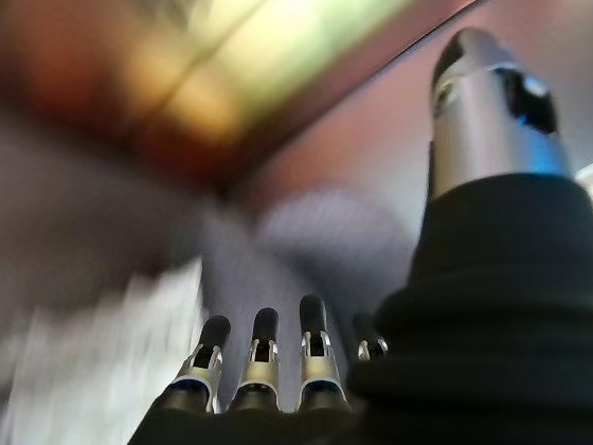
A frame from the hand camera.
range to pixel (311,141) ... 60.1 inches.
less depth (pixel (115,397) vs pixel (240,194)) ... Pixel (115,397).
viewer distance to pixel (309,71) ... 48.2 inches.
